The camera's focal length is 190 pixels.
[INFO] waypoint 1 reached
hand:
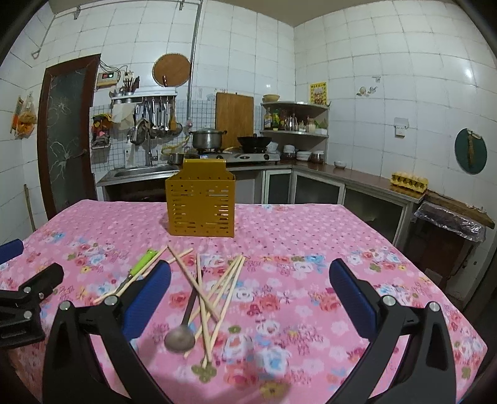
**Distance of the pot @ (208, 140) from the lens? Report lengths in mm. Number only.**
1386

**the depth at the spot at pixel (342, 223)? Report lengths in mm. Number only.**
511

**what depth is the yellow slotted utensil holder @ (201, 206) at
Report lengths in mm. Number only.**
400

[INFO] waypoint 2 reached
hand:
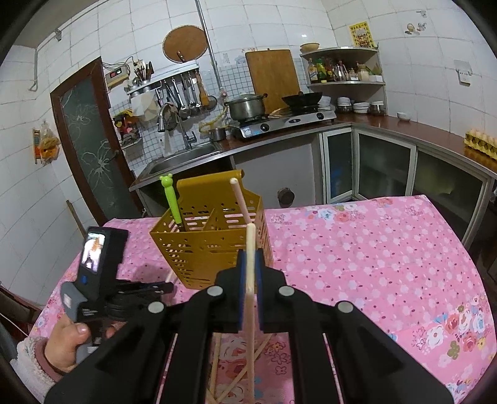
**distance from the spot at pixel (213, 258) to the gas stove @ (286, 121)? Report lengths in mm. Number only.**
1075

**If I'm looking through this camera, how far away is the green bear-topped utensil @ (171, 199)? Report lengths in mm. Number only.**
284

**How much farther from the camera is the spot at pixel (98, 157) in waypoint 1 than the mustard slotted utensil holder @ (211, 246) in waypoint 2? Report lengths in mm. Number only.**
1019

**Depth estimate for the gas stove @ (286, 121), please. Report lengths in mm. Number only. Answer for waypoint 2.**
1099

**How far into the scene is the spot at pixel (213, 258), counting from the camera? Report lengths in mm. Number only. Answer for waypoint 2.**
239

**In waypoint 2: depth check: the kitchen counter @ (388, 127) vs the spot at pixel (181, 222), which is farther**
kitchen counter @ (388, 127)

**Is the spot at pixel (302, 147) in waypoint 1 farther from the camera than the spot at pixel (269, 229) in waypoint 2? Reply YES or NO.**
YES

